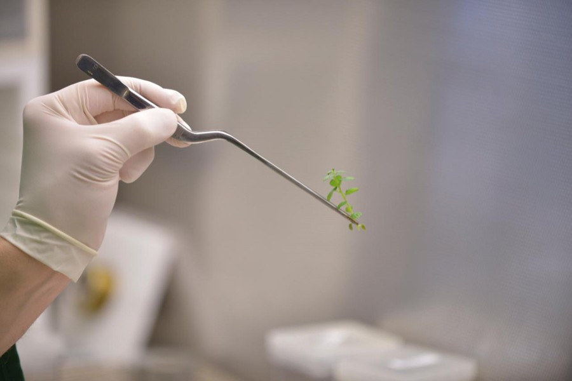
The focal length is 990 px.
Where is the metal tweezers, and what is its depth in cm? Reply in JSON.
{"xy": [182, 128], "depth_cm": 59.4}
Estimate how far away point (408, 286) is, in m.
0.80
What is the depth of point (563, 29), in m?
0.66
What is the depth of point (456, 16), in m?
0.74
